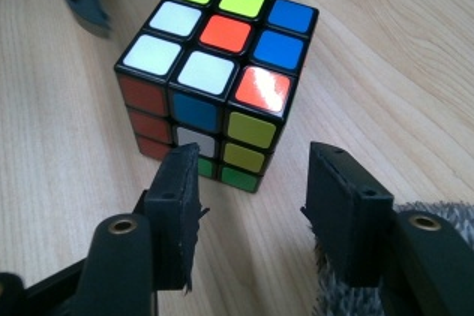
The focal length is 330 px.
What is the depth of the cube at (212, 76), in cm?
8.7
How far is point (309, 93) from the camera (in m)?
0.17
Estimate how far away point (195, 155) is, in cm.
9.4
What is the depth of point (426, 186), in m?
0.15
